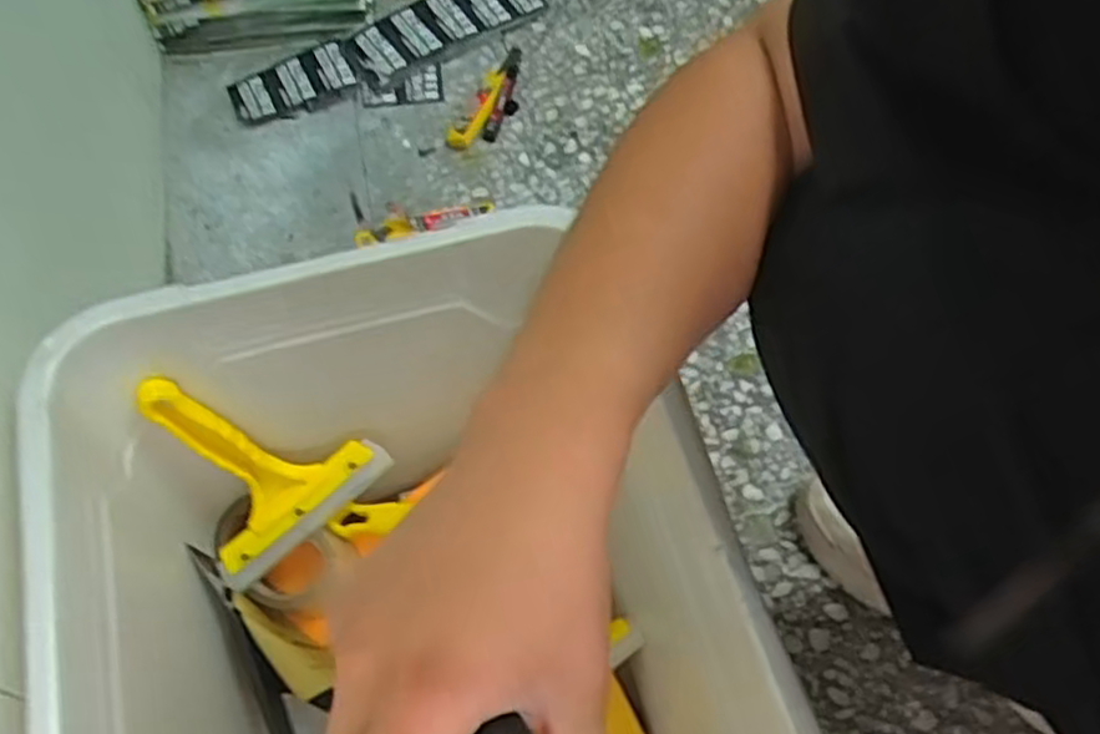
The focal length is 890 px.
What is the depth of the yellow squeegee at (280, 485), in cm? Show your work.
Opposite edges: (145, 379), (289, 553)
Actual size ≈ 14.4 cm
Size in the image = √((289 - 145)² + (553 - 379)²) = 226 px
Depth = focal length · actual size / size in the image = 890 · 14.4 / 226 = 56.7 cm
